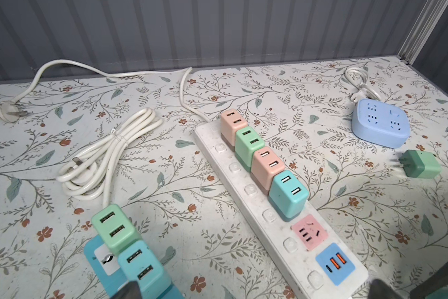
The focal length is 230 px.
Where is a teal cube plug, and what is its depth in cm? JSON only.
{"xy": [420, 162], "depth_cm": 37.7}
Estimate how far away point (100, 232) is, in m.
0.208
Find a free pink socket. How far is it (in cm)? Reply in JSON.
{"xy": [311, 232], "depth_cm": 27.9}
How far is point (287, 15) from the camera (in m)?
0.555
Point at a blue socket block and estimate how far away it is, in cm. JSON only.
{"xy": [333, 262], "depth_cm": 26.0}
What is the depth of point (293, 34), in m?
0.593
